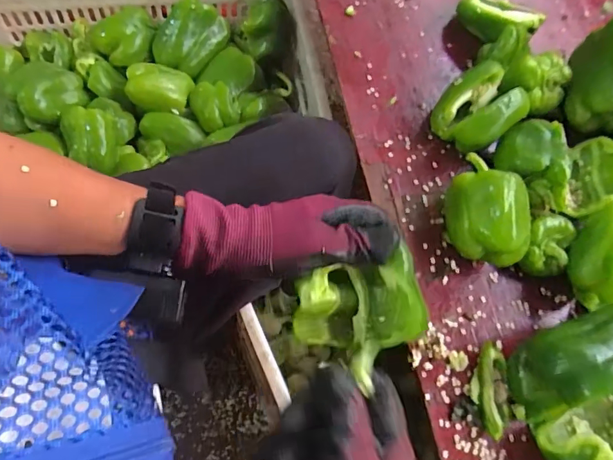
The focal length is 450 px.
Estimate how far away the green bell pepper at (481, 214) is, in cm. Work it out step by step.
Edge pixels: (482, 161), (483, 263)
True size ≈ 10.0 cm
Size in the image = √((483 − 482)² + (263 − 161)²) = 102 px
Depth = focal length × true size ÷ size in the image = 450 × 10.0 ÷ 102 = 44.1 cm
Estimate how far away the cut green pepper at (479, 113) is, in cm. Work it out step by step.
Edge pixels: (432, 134), (504, 72)
True size ≈ 10.4 cm
Size in the image = √((504 − 432)² + (134 − 72)²) = 95 px
Depth = focal length × true size ÷ size in the image = 450 × 10.4 ÷ 95 = 49.3 cm
